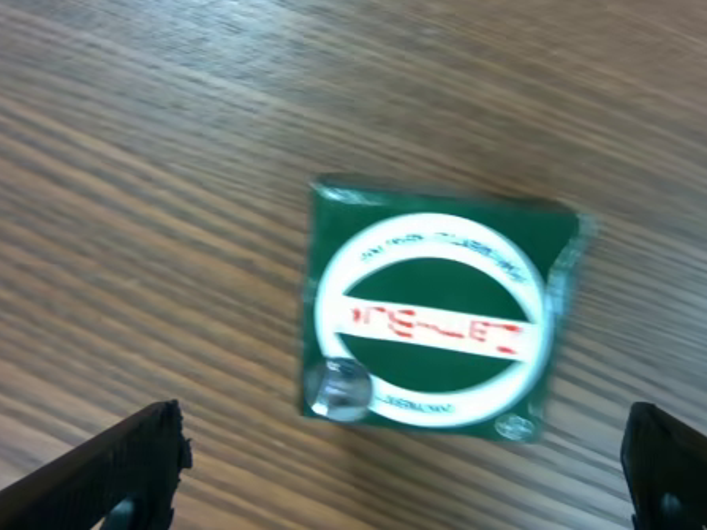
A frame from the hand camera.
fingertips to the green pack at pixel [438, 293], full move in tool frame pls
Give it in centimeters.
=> 0.9 right, 0.3 up, 4.4 forward
